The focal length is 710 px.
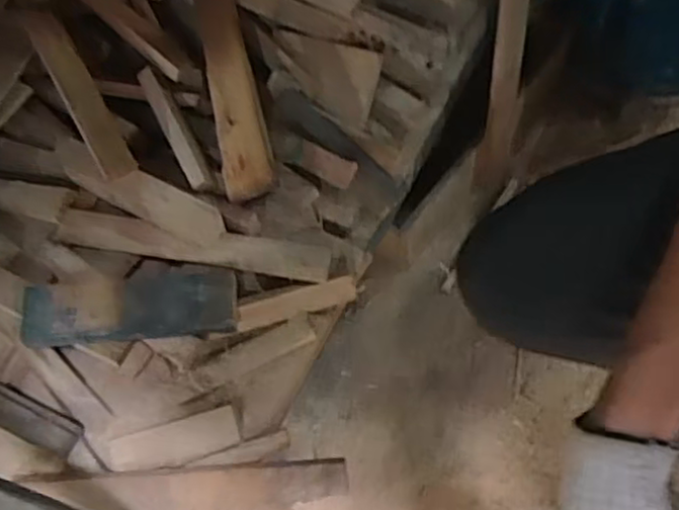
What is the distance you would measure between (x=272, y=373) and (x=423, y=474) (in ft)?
0.727

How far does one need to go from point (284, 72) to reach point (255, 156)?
0.126 meters

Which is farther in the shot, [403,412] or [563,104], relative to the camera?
[563,104]

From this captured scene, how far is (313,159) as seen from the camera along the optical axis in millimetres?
643

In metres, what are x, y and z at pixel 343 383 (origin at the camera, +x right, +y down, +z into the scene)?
(0.005, 0.143, 0.792)

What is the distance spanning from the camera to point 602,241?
416mm

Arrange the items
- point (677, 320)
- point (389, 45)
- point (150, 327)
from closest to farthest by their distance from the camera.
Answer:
point (677, 320) < point (150, 327) < point (389, 45)

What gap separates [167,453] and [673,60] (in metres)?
0.686

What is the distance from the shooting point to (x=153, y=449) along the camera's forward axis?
575mm

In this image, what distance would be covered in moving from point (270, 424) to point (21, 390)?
213 millimetres

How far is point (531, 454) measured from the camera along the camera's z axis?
721 millimetres

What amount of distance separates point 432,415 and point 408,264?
0.183 metres

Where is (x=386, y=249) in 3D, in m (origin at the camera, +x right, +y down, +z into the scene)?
(0.056, -0.007, 0.849)

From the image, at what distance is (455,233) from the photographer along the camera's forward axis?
85.0cm

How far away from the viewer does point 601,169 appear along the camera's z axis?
18.03 inches

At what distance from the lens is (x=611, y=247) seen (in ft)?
1.352

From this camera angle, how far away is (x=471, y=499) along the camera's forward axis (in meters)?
0.711

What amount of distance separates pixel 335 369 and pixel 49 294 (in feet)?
1.082

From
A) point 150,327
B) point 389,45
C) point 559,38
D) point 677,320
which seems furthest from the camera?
point 559,38

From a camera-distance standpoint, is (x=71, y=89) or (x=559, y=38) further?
(x=559, y=38)

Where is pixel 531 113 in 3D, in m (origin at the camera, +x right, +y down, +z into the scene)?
(0.235, -0.172, 0.867)

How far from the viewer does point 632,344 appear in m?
0.358

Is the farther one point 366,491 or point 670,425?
point 366,491
